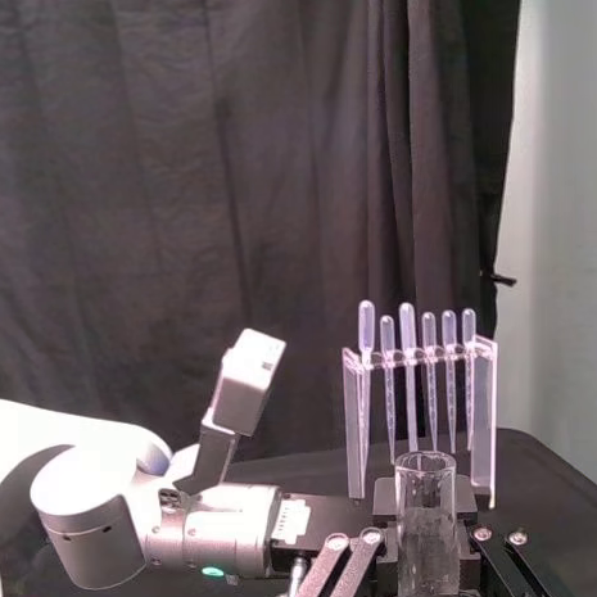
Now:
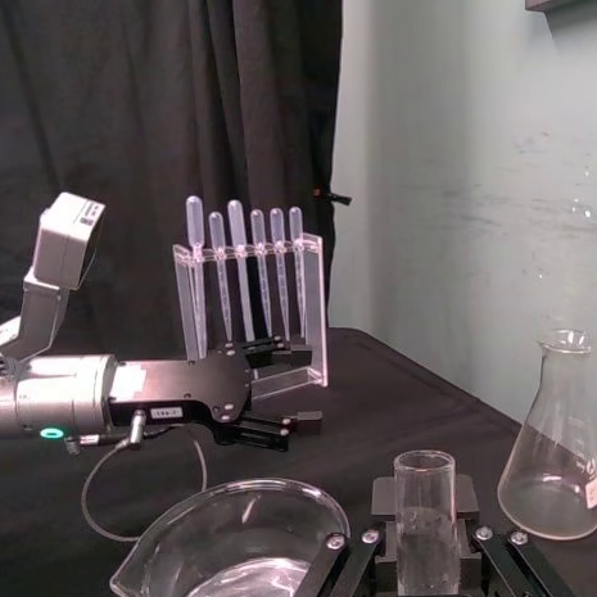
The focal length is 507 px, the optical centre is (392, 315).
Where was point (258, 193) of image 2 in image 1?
[424, 279]
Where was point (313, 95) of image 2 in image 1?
[481, 178]
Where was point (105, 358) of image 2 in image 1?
[272, 491]
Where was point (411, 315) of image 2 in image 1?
[579, 408]
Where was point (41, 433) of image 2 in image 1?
[203, 570]
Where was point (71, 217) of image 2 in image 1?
[252, 362]
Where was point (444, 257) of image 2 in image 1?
out of view
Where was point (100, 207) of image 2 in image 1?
[281, 346]
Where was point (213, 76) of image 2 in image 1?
[386, 166]
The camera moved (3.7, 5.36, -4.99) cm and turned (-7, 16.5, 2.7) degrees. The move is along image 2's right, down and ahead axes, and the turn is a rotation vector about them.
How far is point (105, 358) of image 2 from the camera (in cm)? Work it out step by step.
Same point in image 1: (272, 491)
Lens distortion: small
Corrected for the turn = (272, 491) rotated by (7, -16.5, -2.7) degrees = (118, 449)
Parallax in y = 449 - 358 = 91 px
Pixels from centre = 449 - 315 = 134 px
Depth = (focal length * move down - pixels from centre * move ahead) / parallax = (507 * 5.36 - 134 * (-4.99)) / 91 = (2717.52 - (-668.66)) / 91 = 3386.18 / 91 = 37.2 cm
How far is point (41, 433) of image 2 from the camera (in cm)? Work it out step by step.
Same point in image 1: (203, 570)
Lens distortion: small
Corrected for the turn = (203, 570) rotated by (7, -16.5, -2.7) degrees = (42, 543)
Parallax in y = 543 - 433 = 110 px
Pixels from centre = 543 - 315 = 228 px
Depth = (focal length * move down - pixels from centre * move ahead) / parallax = (507 * 5.36 - 228 * (-4.99)) / 110 = (2717.52 - (-1137.72)) / 110 = 3855.24 / 110 = 35.0 cm
